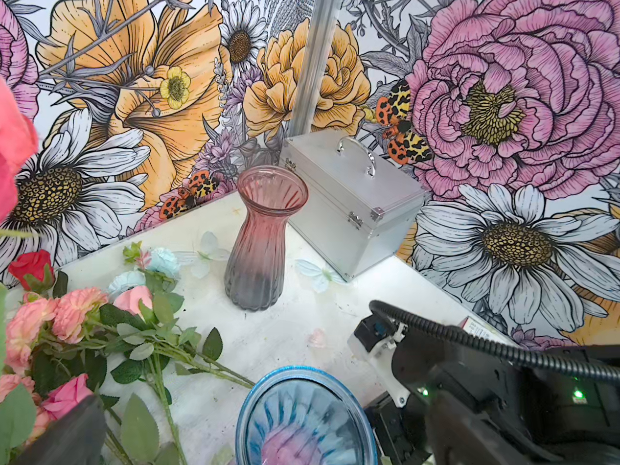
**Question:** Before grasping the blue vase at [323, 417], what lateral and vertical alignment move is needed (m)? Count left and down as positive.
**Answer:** [-0.044, +0.163]

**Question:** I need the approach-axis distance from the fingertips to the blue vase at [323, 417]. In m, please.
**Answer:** 0.113

